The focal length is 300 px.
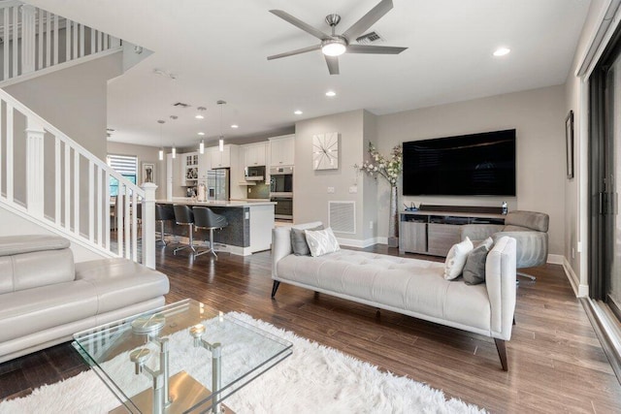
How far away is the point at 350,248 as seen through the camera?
18.6 feet

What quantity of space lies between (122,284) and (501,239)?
2.80 metres

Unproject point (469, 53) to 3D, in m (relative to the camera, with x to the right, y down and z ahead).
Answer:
(1.84, -1.78, 3.48)

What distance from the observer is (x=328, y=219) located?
20.5 feet

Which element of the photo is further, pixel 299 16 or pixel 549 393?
pixel 299 16

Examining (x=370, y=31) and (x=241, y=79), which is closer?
(x=370, y=31)

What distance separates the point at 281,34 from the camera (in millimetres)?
3072

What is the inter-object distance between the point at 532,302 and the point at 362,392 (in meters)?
2.34

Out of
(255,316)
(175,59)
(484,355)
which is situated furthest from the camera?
(175,59)

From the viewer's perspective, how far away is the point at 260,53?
11.5 feet

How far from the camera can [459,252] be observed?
7.24ft

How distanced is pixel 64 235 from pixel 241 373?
2653 mm

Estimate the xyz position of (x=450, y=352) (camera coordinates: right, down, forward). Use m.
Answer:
(0.96, 1.00, 2.06)

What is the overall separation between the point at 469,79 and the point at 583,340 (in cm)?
345

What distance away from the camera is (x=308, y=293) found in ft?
10.7

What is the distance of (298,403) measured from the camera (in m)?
1.54

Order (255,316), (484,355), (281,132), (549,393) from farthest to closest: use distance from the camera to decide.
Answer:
(281,132), (255,316), (484,355), (549,393)

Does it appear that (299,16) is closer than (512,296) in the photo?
No

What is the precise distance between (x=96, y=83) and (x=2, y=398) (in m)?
3.72

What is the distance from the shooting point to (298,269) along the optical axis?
9.40 feet

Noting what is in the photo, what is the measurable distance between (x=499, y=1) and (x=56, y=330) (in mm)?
4119

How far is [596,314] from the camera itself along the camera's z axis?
2.54 m

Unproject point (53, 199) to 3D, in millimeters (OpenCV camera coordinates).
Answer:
(-3175, -96, 3715)
